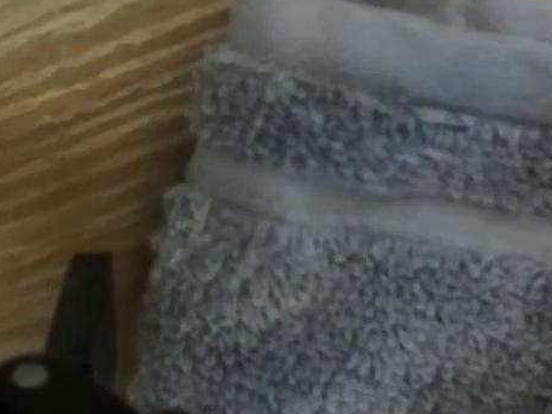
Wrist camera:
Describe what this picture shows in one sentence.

A fluffy grey towel with smooth bands lies on a wood-grain surface, with part of a black gripper visible at the lower left.

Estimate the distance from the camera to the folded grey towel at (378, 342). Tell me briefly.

Looks like 6.1 inches.

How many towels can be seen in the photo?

One towel

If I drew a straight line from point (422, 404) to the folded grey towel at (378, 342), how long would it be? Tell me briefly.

About 0.6 inches, straight-line.

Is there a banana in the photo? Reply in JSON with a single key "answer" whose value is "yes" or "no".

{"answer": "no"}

